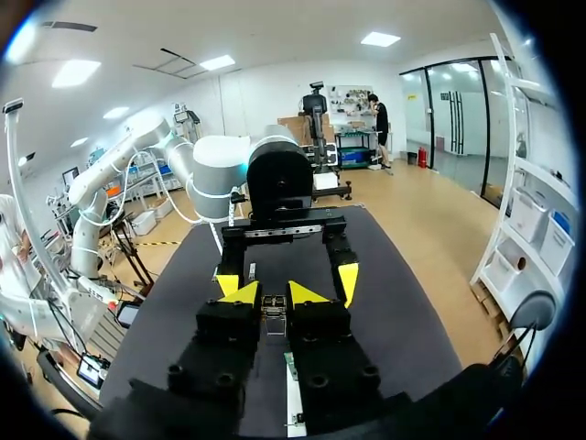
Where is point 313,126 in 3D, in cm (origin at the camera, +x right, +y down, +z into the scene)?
(38.1, -102.5, 207.2)

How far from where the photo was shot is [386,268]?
398 millimetres

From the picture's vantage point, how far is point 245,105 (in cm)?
363.4

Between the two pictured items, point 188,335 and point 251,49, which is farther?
point 251,49

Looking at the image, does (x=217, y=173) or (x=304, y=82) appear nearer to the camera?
(x=217, y=173)

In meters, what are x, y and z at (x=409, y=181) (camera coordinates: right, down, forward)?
(2.204, -0.564, 2.748)

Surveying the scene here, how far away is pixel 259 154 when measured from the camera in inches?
7.01

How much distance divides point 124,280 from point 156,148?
2028 millimetres

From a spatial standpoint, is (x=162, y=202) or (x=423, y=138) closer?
(x=162, y=202)

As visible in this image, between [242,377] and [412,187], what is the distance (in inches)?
128.48

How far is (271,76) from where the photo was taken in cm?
334.7

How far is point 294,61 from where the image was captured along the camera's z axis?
125.52 inches

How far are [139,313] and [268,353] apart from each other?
1.151 ft

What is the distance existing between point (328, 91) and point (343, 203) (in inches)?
108.73

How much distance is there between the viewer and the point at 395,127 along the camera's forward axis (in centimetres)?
378.2

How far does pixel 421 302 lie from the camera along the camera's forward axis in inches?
11.26

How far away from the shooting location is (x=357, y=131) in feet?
11.952

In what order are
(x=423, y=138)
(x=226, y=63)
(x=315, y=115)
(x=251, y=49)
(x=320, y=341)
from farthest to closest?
(x=423, y=138)
(x=226, y=63)
(x=251, y=49)
(x=315, y=115)
(x=320, y=341)

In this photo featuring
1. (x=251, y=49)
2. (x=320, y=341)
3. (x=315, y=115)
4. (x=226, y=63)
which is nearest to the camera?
(x=320, y=341)

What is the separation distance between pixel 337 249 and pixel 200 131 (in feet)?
14.790

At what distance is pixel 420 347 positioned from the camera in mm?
203

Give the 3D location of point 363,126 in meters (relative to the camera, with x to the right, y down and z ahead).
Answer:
(1.871, -1.984, 3.810)

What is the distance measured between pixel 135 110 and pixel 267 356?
19.014 feet
